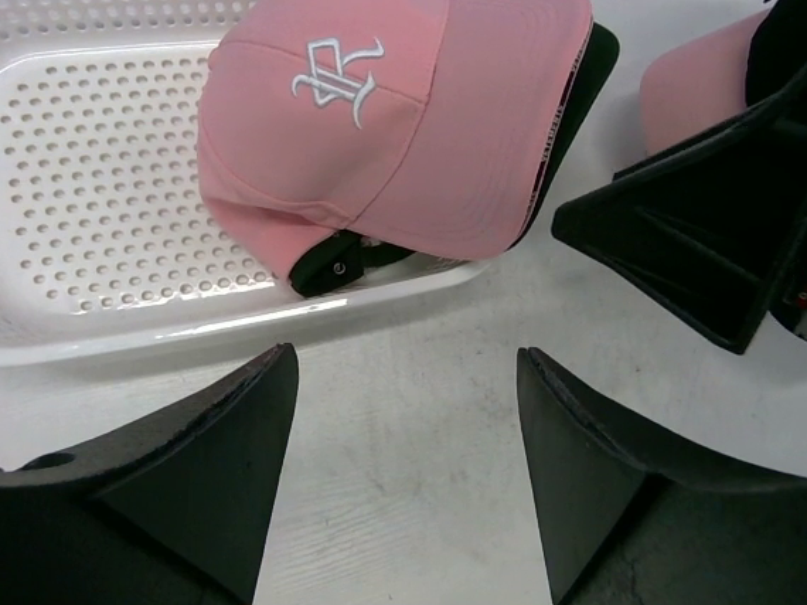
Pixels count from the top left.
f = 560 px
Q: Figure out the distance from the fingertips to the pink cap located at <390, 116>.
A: 18.0 cm, roughly.
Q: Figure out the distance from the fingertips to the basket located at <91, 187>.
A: 31.2 cm, roughly.
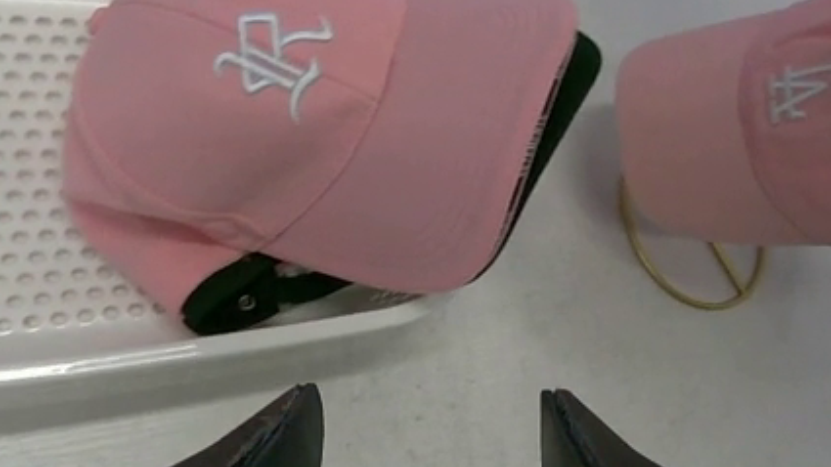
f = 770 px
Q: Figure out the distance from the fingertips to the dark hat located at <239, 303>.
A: 27.1 cm, roughly.
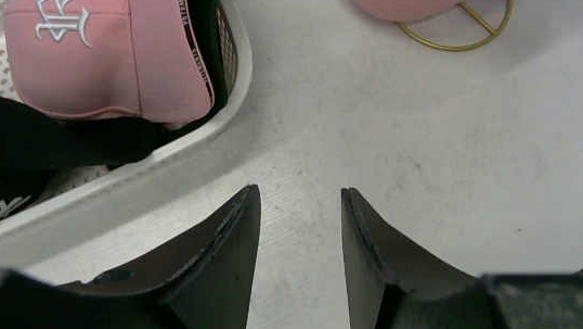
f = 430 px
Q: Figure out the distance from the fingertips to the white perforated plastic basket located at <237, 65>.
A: 21.9 cm, roughly.
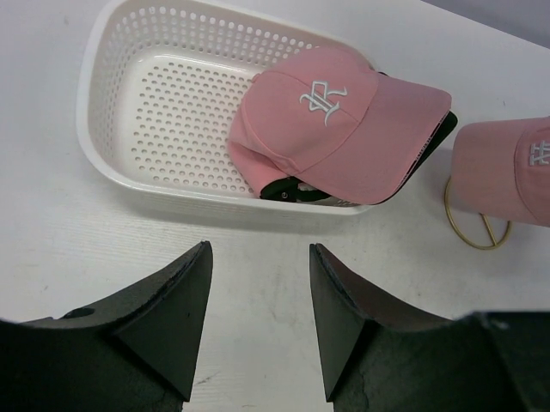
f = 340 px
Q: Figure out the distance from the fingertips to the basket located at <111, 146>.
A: 31.3 cm, roughly.
